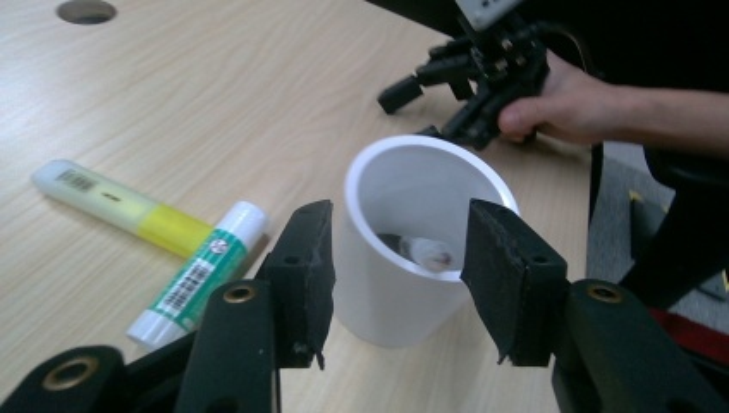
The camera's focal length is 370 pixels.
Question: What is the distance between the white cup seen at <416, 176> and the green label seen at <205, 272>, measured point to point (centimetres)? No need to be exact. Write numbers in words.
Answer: Thirteen centimetres

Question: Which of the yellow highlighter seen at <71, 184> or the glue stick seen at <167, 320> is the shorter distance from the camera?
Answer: The glue stick

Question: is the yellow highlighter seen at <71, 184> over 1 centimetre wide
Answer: Yes

